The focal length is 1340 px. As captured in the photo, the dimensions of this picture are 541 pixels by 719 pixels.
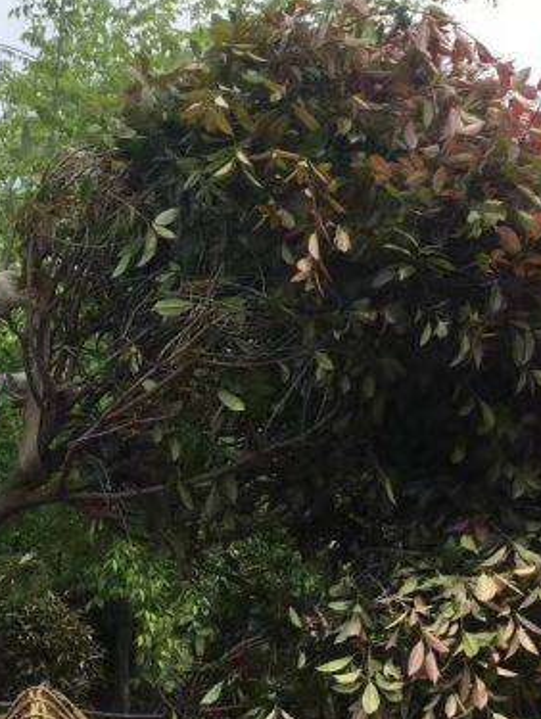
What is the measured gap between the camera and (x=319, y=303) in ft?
13.4

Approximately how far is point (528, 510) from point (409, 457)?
0.50m

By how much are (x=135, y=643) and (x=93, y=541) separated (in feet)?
7.31

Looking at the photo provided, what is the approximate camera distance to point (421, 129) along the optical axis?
4.09m

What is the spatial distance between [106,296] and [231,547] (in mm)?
1016

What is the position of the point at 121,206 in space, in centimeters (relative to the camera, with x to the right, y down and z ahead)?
(-49, -50, 447)

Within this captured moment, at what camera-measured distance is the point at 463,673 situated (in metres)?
3.52

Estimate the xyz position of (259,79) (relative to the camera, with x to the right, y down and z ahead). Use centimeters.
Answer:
(-3, -84, 418)

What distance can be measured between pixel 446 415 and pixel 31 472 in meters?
1.46

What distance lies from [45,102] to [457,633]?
7062 mm

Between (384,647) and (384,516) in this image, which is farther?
(384,516)

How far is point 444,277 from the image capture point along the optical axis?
4.03 meters

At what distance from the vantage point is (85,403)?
4.63 m

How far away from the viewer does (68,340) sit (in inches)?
183

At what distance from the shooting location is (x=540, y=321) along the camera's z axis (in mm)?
3935

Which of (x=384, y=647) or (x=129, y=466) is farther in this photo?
(x=129, y=466)

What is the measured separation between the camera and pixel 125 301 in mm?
4577

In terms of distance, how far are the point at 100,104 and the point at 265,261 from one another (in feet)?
2.99

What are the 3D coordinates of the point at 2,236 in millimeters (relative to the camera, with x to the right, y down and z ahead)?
(-1538, -698, 7832)

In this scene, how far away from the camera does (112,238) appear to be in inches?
177
